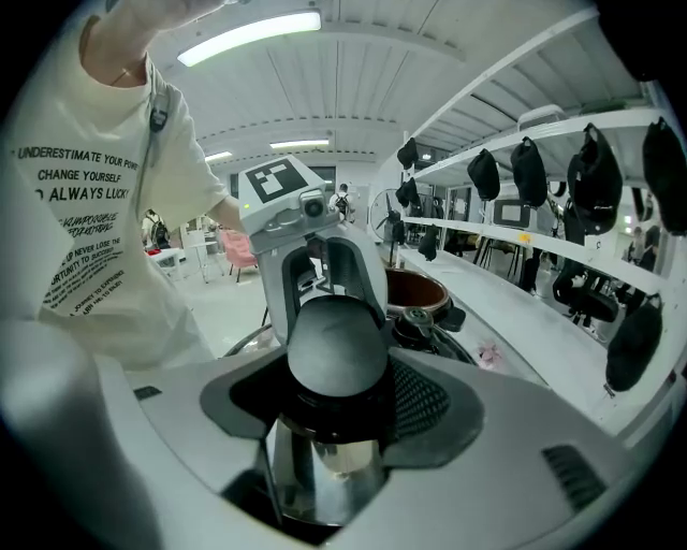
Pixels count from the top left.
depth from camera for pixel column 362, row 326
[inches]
3.7in
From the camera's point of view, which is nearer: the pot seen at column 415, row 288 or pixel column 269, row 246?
pixel column 269, row 246
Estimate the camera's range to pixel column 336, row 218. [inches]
6.5in
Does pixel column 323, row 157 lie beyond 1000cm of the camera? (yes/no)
no
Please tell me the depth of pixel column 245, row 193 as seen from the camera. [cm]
13.9cm
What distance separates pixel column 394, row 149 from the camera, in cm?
359.3cm
